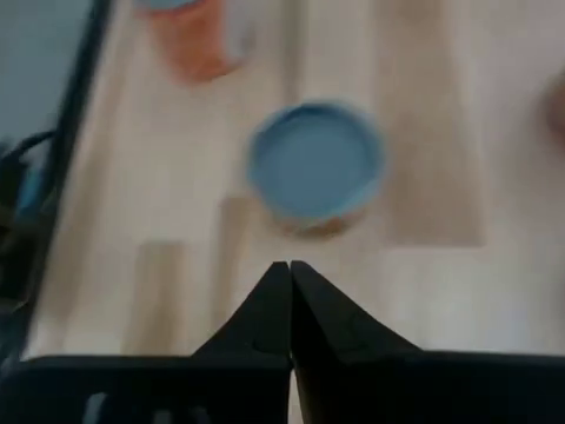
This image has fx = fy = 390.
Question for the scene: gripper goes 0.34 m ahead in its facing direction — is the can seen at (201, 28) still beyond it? no
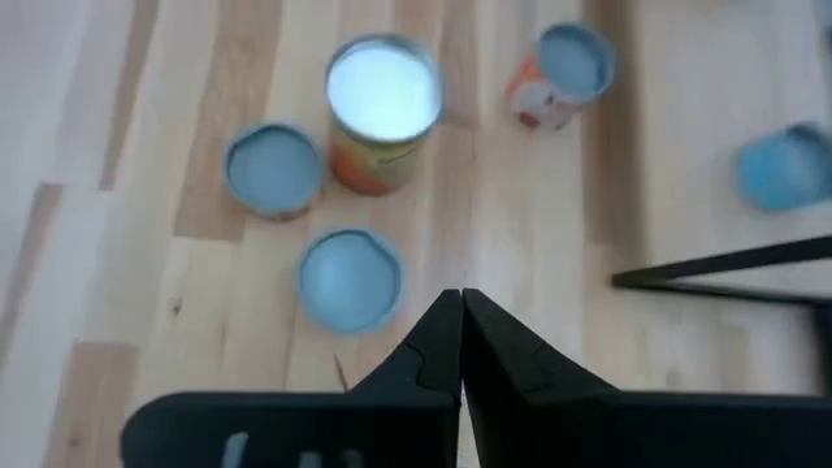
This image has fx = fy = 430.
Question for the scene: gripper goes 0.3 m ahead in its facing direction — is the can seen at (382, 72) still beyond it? no
